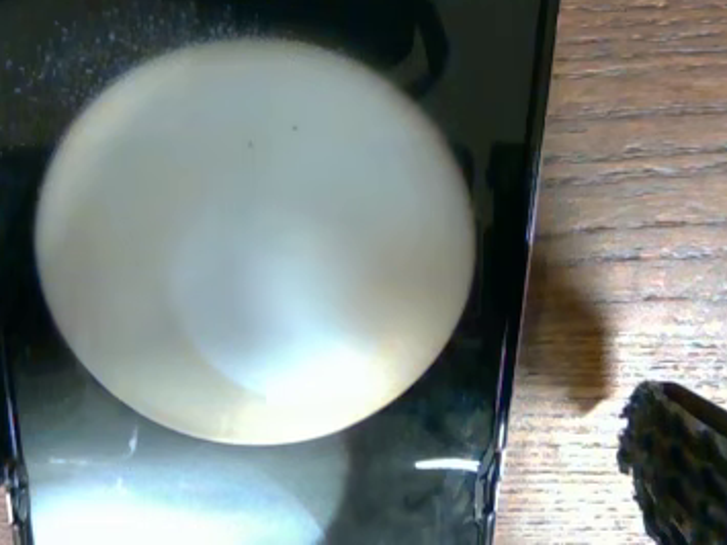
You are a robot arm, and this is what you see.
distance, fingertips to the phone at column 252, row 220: 32mm
